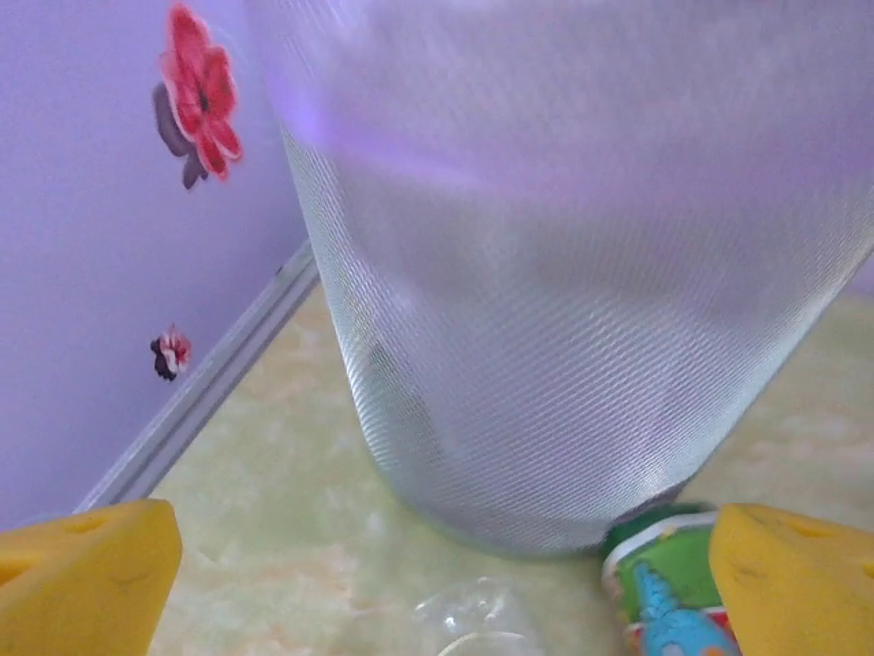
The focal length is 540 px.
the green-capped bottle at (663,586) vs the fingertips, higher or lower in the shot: lower
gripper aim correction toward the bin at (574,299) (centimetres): right by 3.3; up by 1.1
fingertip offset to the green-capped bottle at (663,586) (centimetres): right by 9.2; down by 13.0; forward by 7.4
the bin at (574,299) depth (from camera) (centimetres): 14.0
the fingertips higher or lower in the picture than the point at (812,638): higher
